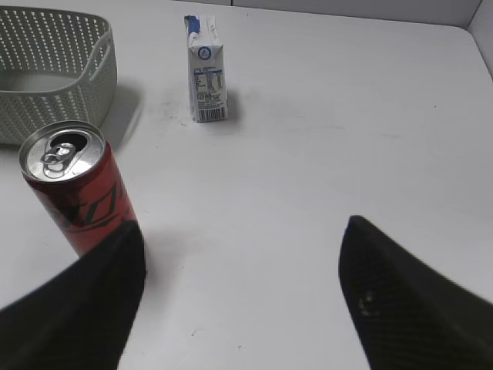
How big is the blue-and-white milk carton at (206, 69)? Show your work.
Actual size ~ 12.4 cm
Edge pixels: (203, 15), (209, 121)
Apparent size = sqrt((209 - 203)**2 + (121 - 15)**2) = 106 px
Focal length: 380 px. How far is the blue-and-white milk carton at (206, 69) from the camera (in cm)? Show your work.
Distance = focal length * actual size / apparent size = 380 * 12.4 / 106 = 44.5 cm
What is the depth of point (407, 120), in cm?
49.5
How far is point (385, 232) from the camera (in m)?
0.38
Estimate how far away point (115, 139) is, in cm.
46.3
